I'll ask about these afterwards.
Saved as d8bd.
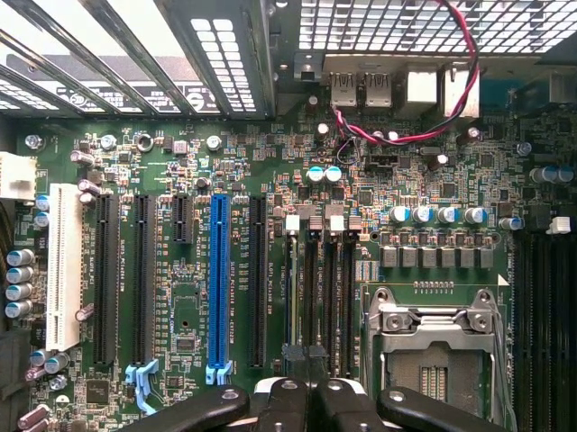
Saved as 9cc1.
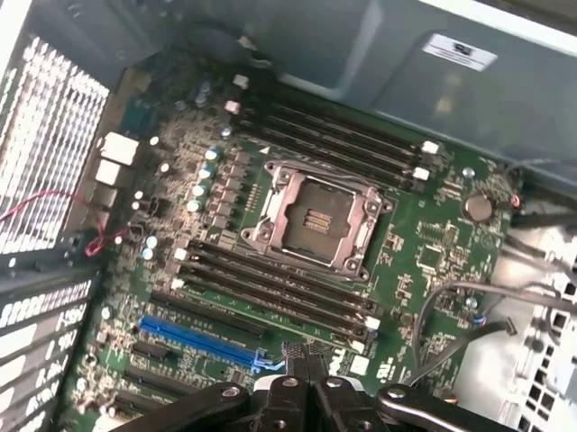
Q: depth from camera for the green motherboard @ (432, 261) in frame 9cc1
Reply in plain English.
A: The distance from the camera to the green motherboard @ (432, 261) in frame 9cc1 is 27.5 centimetres.
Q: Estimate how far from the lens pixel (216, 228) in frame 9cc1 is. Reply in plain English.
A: Along the camera's viewing axis, pixel (216, 228) in frame 9cc1 is 27.5 centimetres out.
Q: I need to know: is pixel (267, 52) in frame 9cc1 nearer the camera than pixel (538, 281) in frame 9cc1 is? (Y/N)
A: Y
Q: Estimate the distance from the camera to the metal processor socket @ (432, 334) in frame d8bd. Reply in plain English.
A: The metal processor socket @ (432, 334) in frame d8bd sits 18.5 centimetres from the camera.
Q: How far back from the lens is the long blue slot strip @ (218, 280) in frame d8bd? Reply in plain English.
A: In camera coordinates, the long blue slot strip @ (218, 280) in frame d8bd has a depth of 18.7 centimetres.
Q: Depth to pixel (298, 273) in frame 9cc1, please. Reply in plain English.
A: Measured from the camera, pixel (298, 273) in frame 9cc1 is 27.4 centimetres away.
